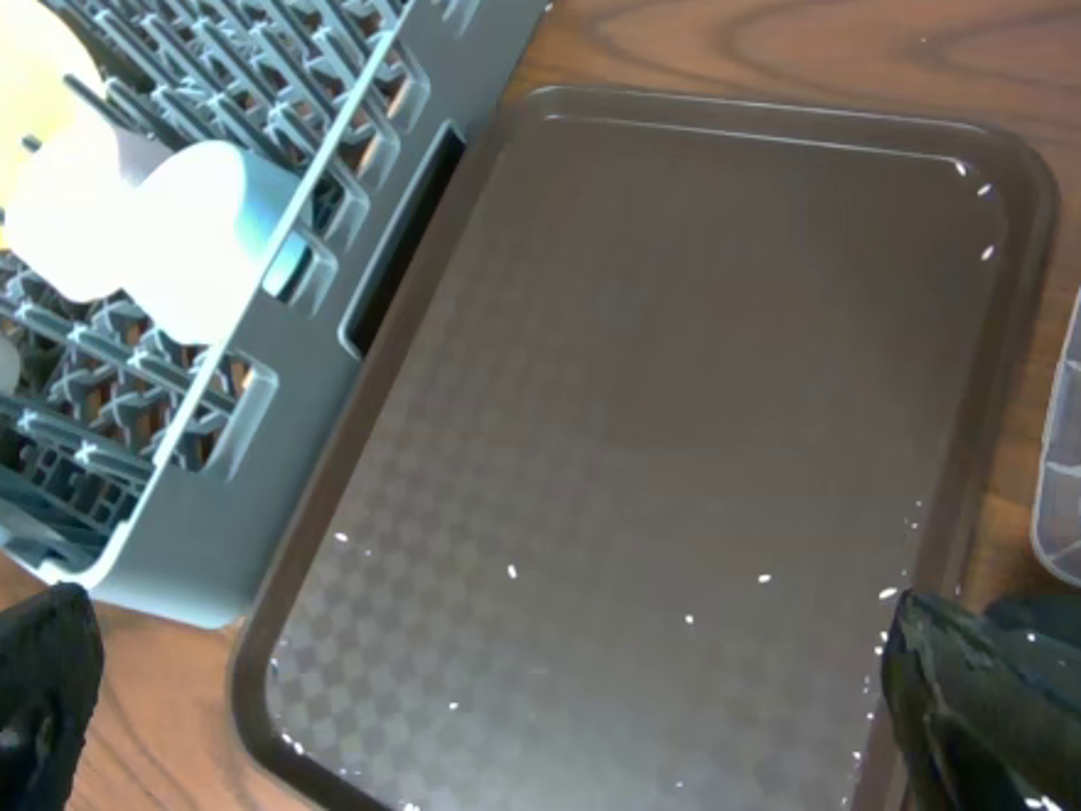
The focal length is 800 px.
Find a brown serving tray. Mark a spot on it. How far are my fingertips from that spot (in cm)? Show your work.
Where the fingertips would meet: pixel (479, 657), depth ≈ 9.5 cm
Brown serving tray: pixel (649, 477), depth ≈ 37.8 cm
Ahead = object depth - fingertip depth = 37.8 - 9.5 = 28.3 cm
Right of the fingertips ≈ 8.0 cm
Down from the fingertips ≈ 1.9 cm
Straight-line distance = √(ahead² + right² + down²) = √(28.3² + 8.0² + 1.9²) = 29.5 cm
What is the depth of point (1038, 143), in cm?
37.2
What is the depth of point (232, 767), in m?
0.400
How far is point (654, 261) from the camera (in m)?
0.422
